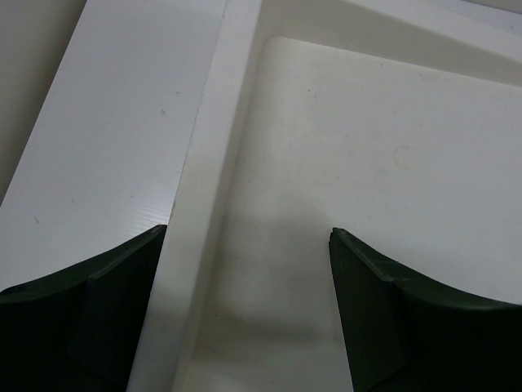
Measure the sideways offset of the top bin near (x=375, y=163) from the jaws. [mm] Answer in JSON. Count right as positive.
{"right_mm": 61}
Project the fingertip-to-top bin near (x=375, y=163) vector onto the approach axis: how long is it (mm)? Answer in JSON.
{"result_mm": 30}
